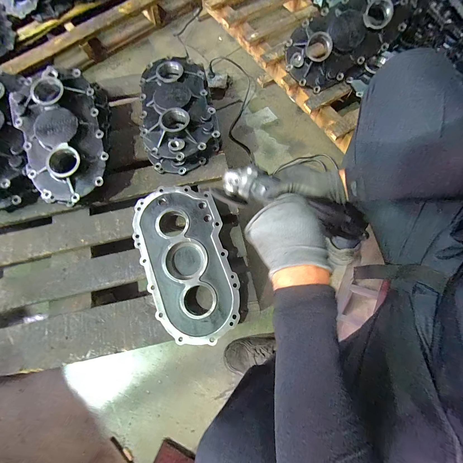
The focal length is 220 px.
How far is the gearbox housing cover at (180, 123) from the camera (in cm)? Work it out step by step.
Edge pixels: (162, 58), (186, 174)
Actual size ≈ 37.6 cm
Size in the image = sqrt((186 - 162)^2 + (174 - 58)^2) = 118 px
Depth = focal length * actual size / size in the image = 220 * 37.6 / 118 = 70.1 cm
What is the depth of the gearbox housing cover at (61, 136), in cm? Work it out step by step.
Edge pixels: (53, 66), (53, 203)
Actual size ≈ 38.1 cm
Size in the image = 203 - 66 = 137 px
Depth = focal length * actual size / size in the image = 220 * 38.1 / 137 = 61.2 cm
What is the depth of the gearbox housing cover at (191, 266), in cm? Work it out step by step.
Edge pixels: (164, 187), (211, 346)
Actual size ≈ 43.6 cm
Size in the image = sqrt((211 - 164)^2 + (346 - 187)^2) = 166 px
Depth = focal length * actual size / size in the image = 220 * 43.6 / 166 = 57.8 cm
